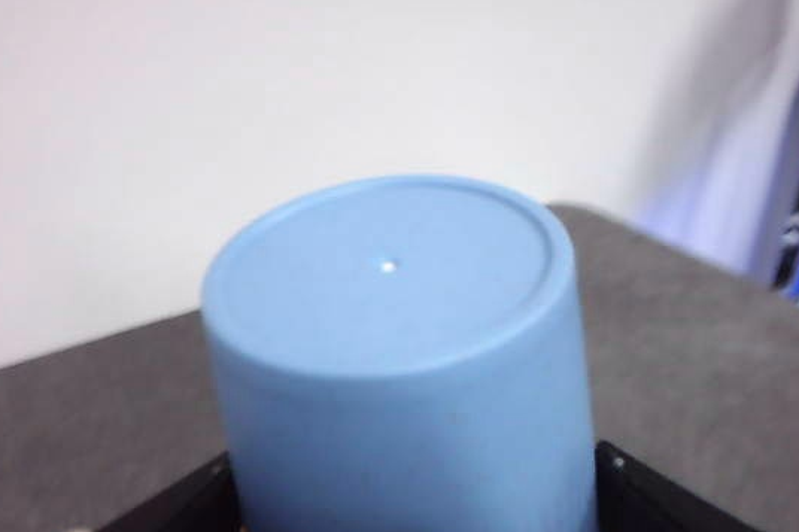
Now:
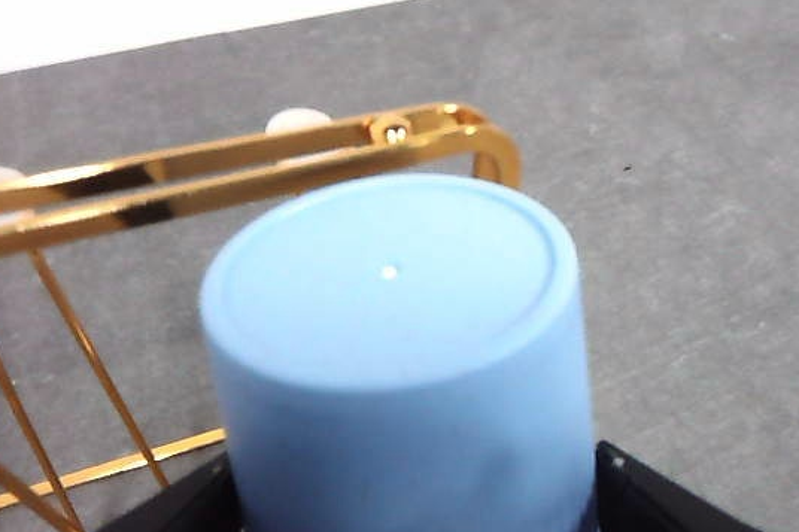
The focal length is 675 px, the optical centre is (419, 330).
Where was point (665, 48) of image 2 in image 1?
hidden
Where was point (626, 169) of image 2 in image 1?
hidden
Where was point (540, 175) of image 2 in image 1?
hidden
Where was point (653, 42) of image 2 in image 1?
hidden
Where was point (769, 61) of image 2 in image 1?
[589, 303]
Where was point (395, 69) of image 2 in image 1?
hidden
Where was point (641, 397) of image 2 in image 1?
out of view
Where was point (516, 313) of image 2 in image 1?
moved
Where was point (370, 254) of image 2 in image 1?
moved
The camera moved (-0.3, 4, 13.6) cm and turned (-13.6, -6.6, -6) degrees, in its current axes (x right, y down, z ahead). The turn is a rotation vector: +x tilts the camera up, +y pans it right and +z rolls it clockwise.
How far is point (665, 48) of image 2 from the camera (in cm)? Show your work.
Same point in image 1: hidden, so can't triangulate
Estimated depth: about 54.2 cm
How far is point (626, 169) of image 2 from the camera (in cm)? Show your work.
Same point in image 1: hidden, so can't triangulate
Estimated depth: about 43.3 cm
